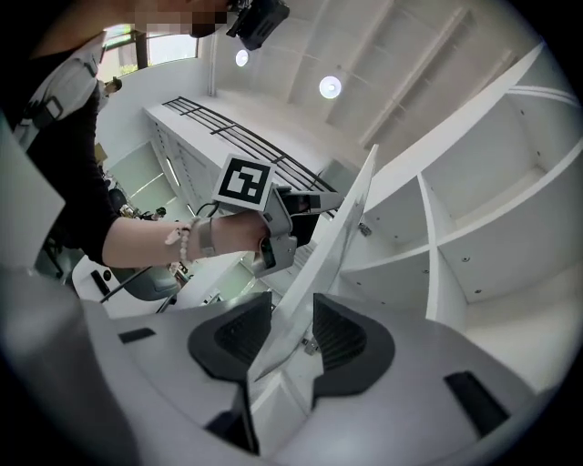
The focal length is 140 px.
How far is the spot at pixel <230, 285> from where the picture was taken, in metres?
5.013 metres
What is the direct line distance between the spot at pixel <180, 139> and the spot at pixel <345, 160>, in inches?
150.7 inches
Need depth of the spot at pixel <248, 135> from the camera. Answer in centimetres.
272.2 centimetres
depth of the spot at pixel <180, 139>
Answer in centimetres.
205.2 centimetres
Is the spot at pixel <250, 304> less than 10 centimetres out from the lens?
yep
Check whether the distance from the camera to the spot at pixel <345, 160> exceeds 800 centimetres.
nope
